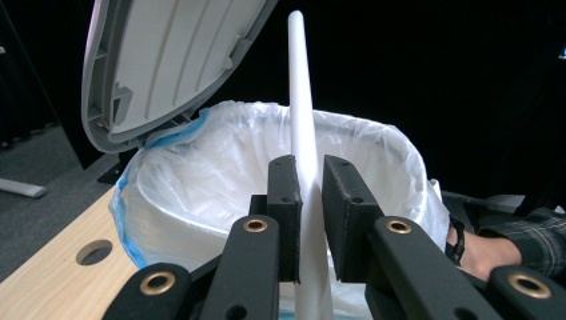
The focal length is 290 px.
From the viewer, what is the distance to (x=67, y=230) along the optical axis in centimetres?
47.7

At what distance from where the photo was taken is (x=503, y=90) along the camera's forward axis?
3.437 ft

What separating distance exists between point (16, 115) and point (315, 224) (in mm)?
2568

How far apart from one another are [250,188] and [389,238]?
251mm

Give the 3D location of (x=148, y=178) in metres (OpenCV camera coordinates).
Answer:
(-0.096, 0.013, 0.206)

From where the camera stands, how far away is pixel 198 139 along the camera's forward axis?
10.24 inches

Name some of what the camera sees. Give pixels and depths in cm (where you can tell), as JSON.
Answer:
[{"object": "stick", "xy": [305, 134]}, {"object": "bag", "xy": [199, 180], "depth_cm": 25.4}]

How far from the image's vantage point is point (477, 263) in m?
0.326

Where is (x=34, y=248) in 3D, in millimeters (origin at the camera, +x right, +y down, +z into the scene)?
(-1077, 383, 1243)

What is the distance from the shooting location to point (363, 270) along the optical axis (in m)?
0.079

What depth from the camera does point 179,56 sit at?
19.9 centimetres

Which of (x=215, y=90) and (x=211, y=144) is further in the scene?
(x=215, y=90)

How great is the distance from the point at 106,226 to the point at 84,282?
108 mm

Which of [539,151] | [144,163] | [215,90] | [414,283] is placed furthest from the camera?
[539,151]

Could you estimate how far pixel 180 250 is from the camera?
0.584ft

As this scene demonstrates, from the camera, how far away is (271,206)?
0.252 feet

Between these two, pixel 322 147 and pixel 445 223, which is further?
pixel 322 147

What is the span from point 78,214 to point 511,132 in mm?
1963
